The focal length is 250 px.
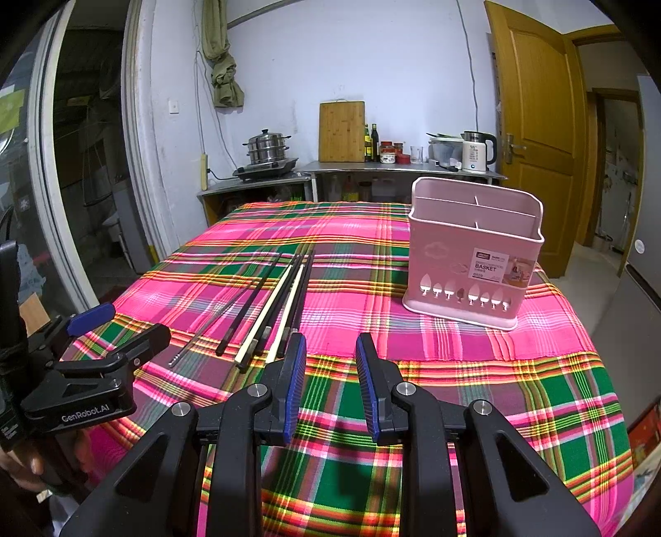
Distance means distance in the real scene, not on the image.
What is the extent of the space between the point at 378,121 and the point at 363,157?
28.6 cm

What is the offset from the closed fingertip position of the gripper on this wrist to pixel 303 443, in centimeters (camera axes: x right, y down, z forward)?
(-1.9, 8.6, 2.9)

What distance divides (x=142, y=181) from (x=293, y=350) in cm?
149.6

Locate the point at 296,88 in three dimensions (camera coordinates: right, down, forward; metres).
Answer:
(-0.223, -1.310, 1.398)

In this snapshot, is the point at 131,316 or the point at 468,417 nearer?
the point at 468,417

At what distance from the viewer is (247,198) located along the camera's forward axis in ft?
5.013

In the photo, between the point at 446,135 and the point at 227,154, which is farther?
the point at 227,154

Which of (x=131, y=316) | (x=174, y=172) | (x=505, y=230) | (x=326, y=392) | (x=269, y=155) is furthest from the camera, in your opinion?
(x=269, y=155)

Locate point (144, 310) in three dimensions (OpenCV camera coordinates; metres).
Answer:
(-0.288, 0.052, 0.322)

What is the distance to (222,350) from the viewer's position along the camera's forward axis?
9.82 inches

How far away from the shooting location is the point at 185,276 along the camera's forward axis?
40.2cm

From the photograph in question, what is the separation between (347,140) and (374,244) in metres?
1.357

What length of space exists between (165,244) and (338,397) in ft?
4.784

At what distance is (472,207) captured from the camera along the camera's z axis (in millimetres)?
237

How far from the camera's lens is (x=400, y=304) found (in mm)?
298

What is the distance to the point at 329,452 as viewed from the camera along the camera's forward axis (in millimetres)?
151

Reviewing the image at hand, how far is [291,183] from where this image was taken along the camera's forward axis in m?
1.301

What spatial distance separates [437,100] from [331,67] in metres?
0.748

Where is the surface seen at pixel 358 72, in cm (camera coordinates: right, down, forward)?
(20.2, -137.1, 128.8)

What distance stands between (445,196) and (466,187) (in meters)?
0.030

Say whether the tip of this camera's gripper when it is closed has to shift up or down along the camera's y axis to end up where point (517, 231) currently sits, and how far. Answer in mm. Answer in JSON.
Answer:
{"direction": "up", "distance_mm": 86}

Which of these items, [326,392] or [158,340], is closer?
[158,340]

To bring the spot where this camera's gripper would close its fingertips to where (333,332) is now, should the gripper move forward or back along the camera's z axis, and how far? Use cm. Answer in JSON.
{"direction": "forward", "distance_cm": 13.3}

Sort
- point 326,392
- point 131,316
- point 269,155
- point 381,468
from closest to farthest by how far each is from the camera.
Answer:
point 381,468, point 326,392, point 131,316, point 269,155

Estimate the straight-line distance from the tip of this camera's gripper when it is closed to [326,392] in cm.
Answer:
9.4

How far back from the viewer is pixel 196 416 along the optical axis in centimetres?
6.4

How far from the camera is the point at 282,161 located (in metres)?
1.383
